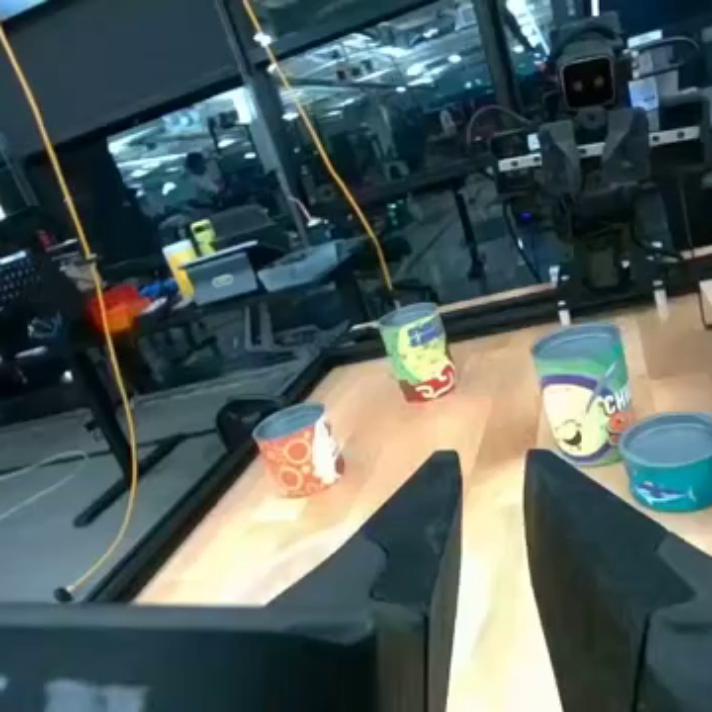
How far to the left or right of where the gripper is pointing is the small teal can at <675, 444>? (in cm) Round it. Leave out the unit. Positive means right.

14

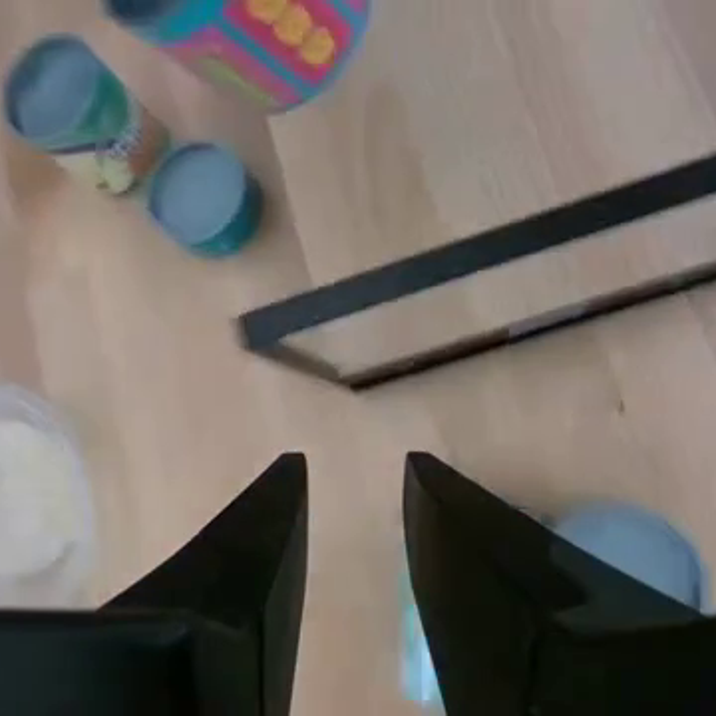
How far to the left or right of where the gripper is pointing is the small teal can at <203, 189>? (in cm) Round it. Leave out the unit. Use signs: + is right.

-6

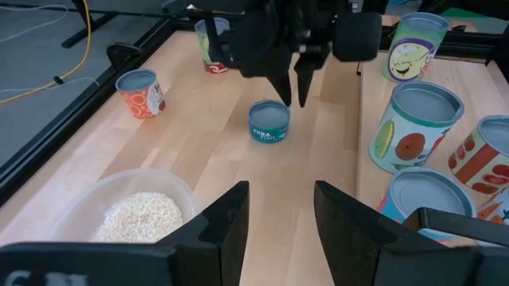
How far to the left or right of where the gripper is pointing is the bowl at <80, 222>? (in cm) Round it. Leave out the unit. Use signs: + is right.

-21

